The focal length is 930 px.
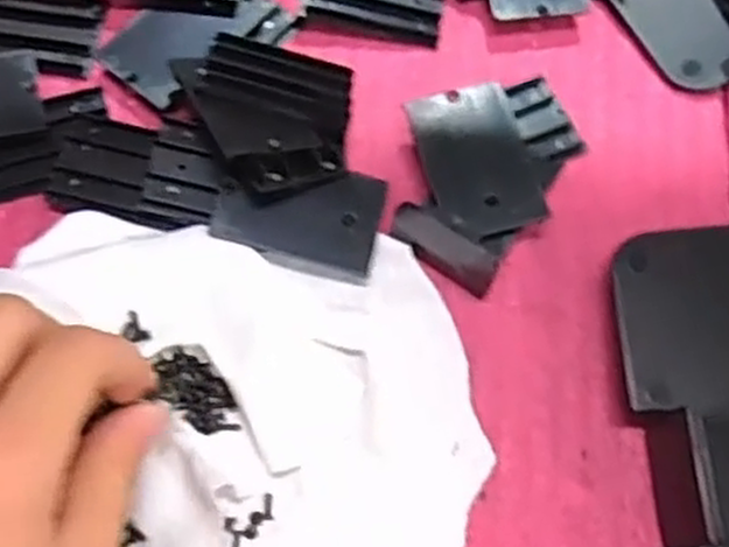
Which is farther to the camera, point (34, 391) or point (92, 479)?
point (92, 479)

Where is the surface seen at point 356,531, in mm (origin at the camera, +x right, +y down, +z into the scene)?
(-3, 80, 291)

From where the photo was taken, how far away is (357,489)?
11.56 inches

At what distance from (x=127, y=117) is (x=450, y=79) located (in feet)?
0.399

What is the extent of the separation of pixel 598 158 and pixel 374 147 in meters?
0.083

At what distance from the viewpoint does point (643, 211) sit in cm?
33.5

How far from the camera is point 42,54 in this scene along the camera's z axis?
0.335m

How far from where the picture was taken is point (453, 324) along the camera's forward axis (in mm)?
316

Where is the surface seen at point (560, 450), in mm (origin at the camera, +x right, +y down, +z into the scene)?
(63, 57, 306)

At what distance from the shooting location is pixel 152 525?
0.287 metres

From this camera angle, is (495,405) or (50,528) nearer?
(50,528)

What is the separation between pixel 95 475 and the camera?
0.255 metres

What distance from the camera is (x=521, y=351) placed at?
316mm

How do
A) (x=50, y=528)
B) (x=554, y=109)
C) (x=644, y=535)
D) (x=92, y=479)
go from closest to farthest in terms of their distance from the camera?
(x=50, y=528)
(x=92, y=479)
(x=644, y=535)
(x=554, y=109)

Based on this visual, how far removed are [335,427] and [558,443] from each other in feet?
0.239

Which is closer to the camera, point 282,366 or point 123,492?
point 123,492

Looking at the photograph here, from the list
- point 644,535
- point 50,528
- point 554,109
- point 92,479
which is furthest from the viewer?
point 554,109

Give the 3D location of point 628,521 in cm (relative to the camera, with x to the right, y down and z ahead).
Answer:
(8.3, 7.8, 30.0)

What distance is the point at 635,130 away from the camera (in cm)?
34.6

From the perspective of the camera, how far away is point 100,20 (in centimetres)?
34.4

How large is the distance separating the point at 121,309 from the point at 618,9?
8.52 inches

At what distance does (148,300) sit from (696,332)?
7.00 inches
